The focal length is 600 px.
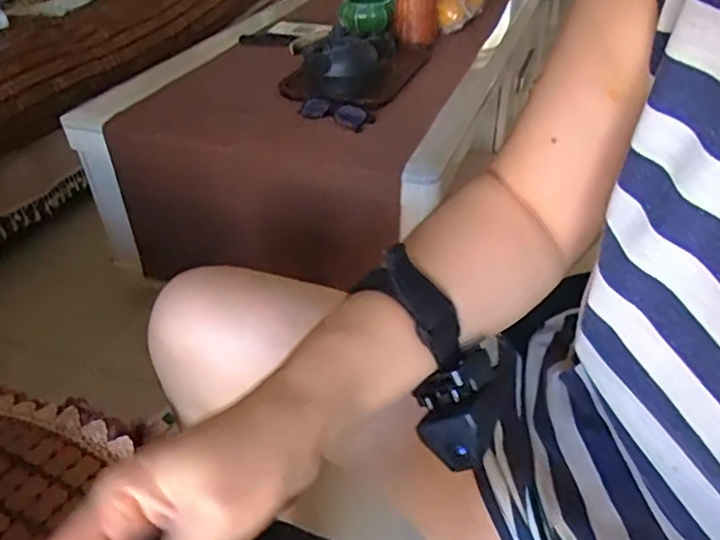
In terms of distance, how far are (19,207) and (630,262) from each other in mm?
1351

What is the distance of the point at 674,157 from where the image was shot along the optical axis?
0.252 metres

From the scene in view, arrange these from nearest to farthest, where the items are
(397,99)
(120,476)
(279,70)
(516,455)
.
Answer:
(120,476) < (516,455) < (397,99) < (279,70)

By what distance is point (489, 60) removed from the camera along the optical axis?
3.709 ft

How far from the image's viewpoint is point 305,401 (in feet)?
0.813

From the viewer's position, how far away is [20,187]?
131.6cm

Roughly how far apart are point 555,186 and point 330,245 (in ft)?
1.984

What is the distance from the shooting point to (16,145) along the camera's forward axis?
4.115 ft

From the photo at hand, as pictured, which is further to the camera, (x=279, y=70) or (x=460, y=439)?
(x=279, y=70)

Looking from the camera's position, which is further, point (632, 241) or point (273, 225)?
point (273, 225)

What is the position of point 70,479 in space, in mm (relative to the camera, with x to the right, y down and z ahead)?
(-215, 156, 444)

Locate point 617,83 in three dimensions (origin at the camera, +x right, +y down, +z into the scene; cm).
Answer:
(12.2, -8.8, 28.3)

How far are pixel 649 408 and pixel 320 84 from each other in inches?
30.18

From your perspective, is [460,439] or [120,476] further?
[460,439]

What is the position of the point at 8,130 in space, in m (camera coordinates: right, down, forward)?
(-0.712, -0.282, 1.214)

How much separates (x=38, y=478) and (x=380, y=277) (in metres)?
0.316

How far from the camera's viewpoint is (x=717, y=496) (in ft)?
0.903

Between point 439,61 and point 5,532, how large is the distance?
1009 mm

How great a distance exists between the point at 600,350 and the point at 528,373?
0.176 metres

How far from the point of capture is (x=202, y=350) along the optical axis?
0.485m

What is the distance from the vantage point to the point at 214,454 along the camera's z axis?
0.723ft

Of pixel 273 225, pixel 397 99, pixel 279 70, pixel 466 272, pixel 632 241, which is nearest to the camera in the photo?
pixel 632 241

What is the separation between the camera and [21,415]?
0.498m
